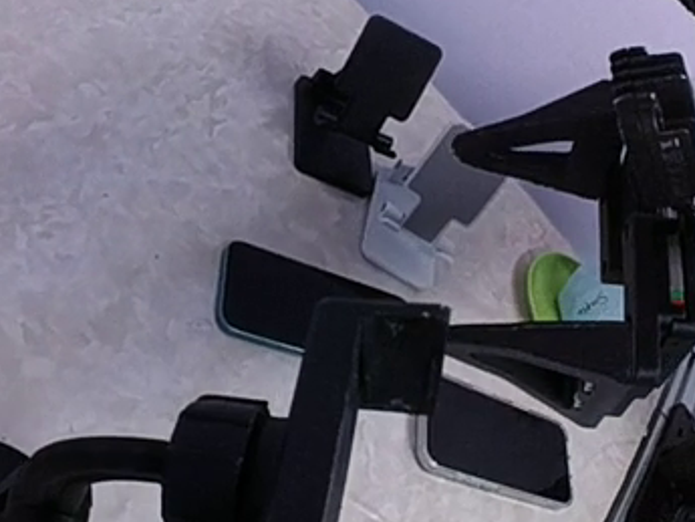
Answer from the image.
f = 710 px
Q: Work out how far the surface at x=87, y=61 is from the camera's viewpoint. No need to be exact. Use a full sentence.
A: In this image, the depth of the surface at x=87, y=61 is roughly 49cm.
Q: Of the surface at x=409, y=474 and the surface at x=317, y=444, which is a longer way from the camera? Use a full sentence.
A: Checking the surface at x=409, y=474 against the surface at x=317, y=444, the farther from the camera turns out to be the surface at x=409, y=474.
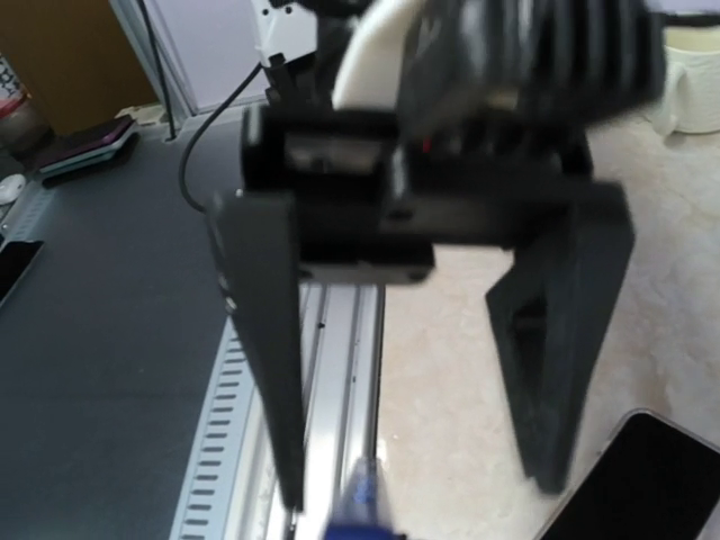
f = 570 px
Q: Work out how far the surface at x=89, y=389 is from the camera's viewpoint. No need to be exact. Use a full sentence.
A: In this image, the depth of the surface at x=89, y=389 is roughly 46cm.
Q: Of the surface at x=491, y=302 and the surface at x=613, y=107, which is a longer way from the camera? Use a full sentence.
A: Checking the surface at x=491, y=302 against the surface at x=613, y=107, the farther from the camera turns out to be the surface at x=491, y=302.
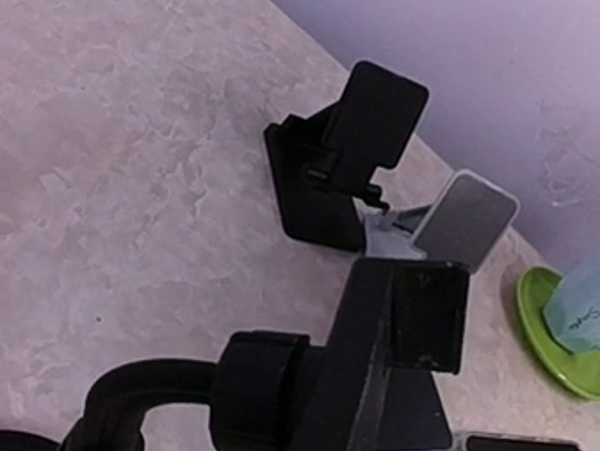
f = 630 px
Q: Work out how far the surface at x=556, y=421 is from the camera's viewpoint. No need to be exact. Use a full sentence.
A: In this image, the depth of the surface at x=556, y=421 is roughly 49cm.
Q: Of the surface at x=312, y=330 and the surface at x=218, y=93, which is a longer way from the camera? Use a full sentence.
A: Checking the surface at x=312, y=330 against the surface at x=218, y=93, the farther from the camera turns out to be the surface at x=218, y=93.
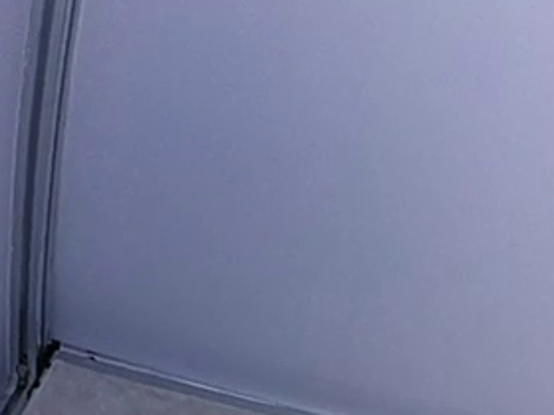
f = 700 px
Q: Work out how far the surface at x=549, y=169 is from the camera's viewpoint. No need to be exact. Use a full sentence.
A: In this image, the depth of the surface at x=549, y=169 is roughly 54cm.
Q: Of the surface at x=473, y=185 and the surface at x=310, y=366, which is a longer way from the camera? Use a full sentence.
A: Checking the surface at x=473, y=185 against the surface at x=310, y=366, the farther from the camera turns out to be the surface at x=310, y=366.
